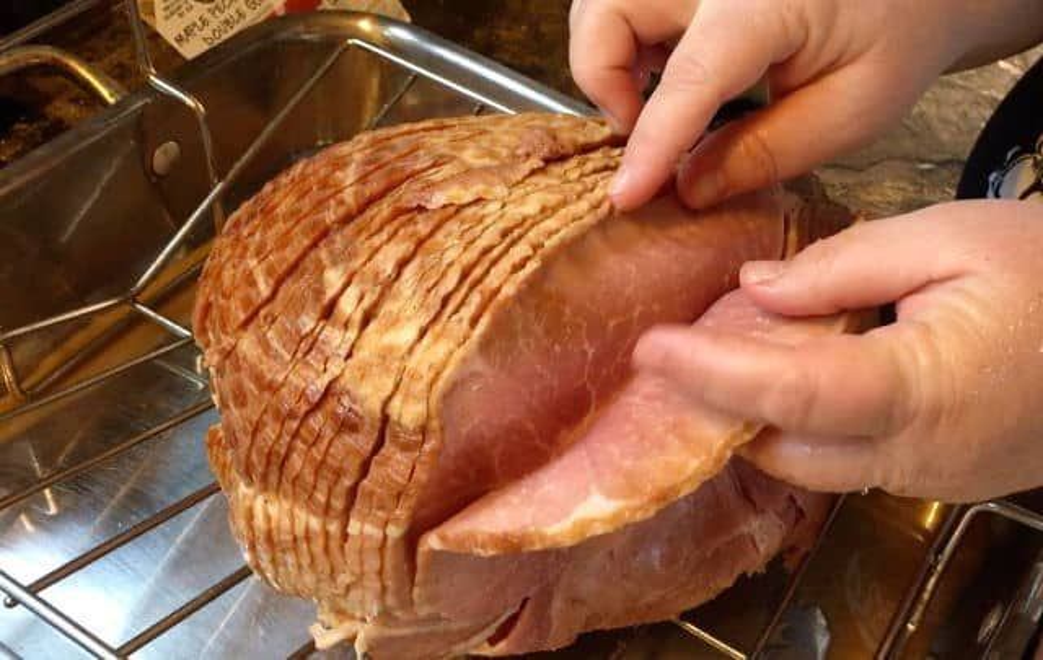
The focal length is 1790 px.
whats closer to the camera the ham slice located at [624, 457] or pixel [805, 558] the ham slice located at [624, 457]
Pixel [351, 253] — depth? 20.5 inches
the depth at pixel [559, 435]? 21.1 inches
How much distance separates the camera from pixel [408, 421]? 19.6 inches
